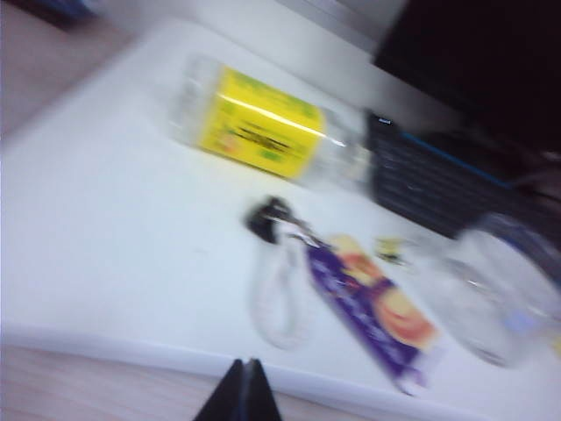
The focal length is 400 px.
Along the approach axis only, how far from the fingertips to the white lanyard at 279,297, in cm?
12 cm or so.
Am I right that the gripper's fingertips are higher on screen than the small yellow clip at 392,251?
No.
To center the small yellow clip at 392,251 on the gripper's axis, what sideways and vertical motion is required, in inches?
You'd move 4 in right and 4 in down.
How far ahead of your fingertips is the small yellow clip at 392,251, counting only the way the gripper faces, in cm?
21 cm more.
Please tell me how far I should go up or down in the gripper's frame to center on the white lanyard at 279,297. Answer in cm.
Move 8 cm down.
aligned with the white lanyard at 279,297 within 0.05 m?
no
